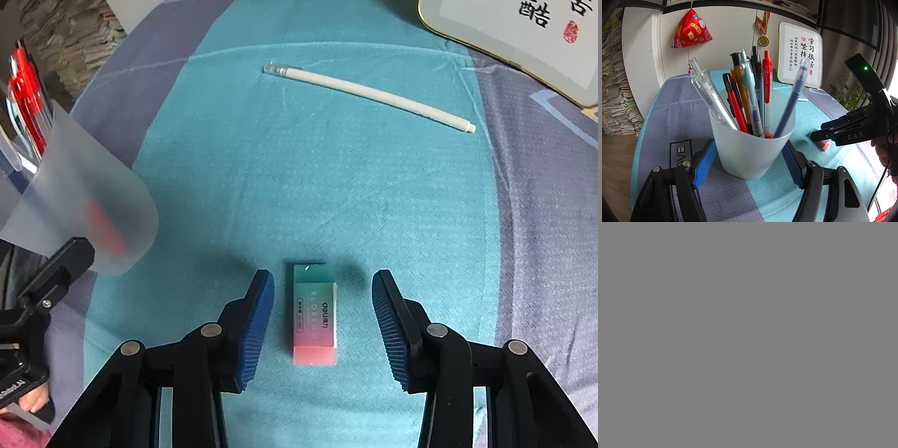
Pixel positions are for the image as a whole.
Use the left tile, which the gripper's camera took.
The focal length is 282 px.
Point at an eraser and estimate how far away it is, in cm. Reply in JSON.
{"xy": [314, 312], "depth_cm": 12.2}
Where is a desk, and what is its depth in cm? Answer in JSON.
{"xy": [324, 175], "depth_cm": 16.0}
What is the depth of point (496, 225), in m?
0.137
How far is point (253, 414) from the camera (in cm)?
11.1
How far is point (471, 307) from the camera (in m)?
0.123
